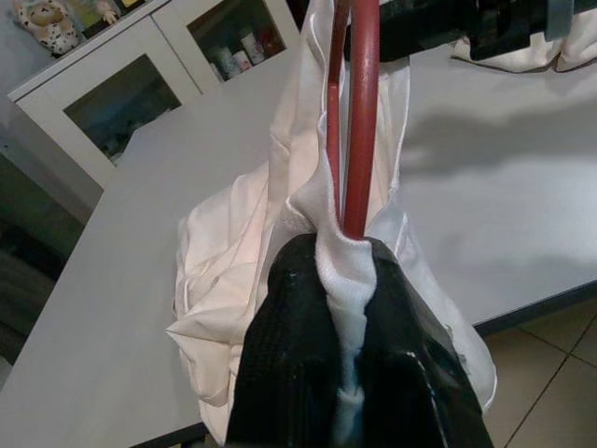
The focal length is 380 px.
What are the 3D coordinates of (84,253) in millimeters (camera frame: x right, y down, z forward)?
(-302, 38, 524)

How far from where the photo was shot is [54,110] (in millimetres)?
863

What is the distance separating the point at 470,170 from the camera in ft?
1.04

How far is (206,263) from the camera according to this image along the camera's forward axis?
1.115ft

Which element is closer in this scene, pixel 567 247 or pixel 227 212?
pixel 567 247

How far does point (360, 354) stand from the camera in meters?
0.06

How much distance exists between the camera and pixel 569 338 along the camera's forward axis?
857 mm

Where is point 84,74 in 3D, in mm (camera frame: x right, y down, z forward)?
(-502, -351, 867)

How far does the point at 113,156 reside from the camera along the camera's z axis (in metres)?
0.98

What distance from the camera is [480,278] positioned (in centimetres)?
24.6

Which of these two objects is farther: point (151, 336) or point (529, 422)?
point (529, 422)

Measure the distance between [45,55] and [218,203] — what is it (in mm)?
1162

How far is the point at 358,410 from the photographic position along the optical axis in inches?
2.44

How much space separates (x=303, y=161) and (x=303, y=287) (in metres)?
0.06

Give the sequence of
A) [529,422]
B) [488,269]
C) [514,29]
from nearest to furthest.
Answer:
[514,29] → [488,269] → [529,422]

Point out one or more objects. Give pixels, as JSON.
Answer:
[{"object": "garment-covered hanger bar", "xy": [359, 131]}]

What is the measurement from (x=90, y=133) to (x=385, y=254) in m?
1.04

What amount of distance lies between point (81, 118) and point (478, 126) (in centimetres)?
90.6
